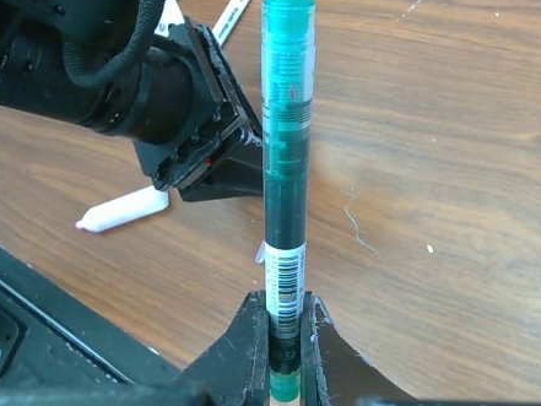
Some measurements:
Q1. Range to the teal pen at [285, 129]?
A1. 95 millimeters

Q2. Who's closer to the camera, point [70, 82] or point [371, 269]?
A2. Point [70, 82]

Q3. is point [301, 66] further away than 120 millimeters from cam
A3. No

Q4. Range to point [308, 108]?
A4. 95 millimeters

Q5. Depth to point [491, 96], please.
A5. 330 millimeters

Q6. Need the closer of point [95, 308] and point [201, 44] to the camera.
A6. Point [201, 44]

